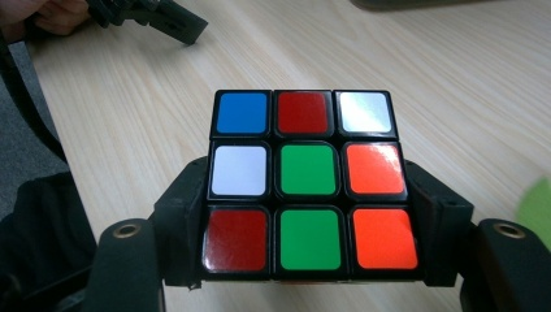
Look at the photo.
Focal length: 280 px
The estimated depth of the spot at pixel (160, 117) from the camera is 204 millimetres.
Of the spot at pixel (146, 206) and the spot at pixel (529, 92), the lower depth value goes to the spot at pixel (146, 206).
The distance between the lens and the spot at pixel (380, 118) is 80 millimetres.
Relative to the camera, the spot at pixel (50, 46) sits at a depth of 241 millimetres.
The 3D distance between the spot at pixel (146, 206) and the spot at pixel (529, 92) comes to 287 millimetres.
